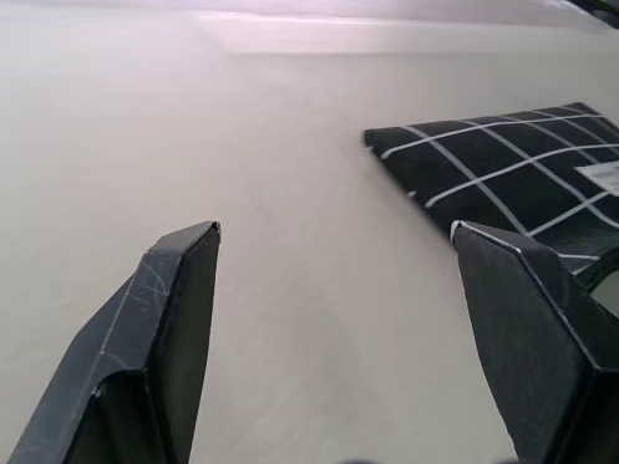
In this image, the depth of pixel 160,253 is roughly 7.7 centimeters.
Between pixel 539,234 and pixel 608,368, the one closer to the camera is pixel 608,368.
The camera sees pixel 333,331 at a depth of 16.3 centimeters.
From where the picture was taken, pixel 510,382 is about 8.0 centimeters away.
